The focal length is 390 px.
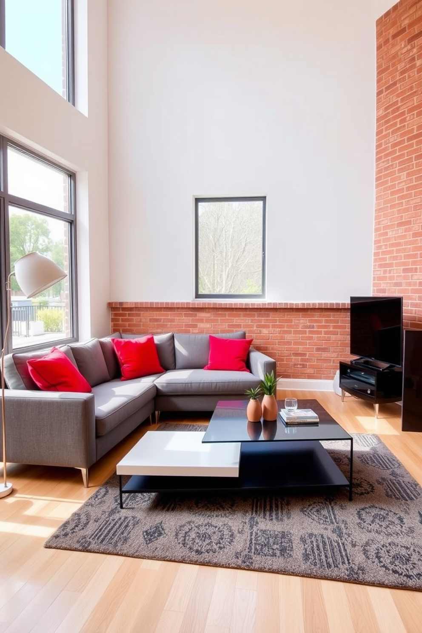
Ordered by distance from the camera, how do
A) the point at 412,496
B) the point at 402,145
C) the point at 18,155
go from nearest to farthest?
the point at 412,496
the point at 18,155
the point at 402,145

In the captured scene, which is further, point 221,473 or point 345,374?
point 345,374

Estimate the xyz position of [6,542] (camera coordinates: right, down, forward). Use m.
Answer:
(-1.06, 1.17, 2.04)

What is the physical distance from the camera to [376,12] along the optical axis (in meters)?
4.59

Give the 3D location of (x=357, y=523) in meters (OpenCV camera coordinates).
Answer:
(0.81, 1.14, 2.17)

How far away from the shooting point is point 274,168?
4867 millimetres

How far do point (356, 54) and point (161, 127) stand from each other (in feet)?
8.18

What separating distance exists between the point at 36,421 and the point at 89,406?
376mm

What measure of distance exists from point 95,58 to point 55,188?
5.93 feet

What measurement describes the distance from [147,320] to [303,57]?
3.76m

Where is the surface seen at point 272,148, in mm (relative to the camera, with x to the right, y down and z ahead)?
(759, -2072, 4855)

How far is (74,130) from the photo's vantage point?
4238 millimetres

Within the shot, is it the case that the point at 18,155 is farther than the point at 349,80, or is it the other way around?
the point at 349,80

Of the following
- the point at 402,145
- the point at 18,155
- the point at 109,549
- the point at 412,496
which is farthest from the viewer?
the point at 402,145

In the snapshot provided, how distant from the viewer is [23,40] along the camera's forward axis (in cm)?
352

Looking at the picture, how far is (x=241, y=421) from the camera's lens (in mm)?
2785

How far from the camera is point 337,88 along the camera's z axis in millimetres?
4734

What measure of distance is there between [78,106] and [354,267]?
12.4 feet

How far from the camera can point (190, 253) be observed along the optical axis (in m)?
5.02

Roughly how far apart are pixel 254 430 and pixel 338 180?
3.51m

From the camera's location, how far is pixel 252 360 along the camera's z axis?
4270 mm

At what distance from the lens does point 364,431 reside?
363 centimetres

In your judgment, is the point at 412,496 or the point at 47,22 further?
the point at 47,22
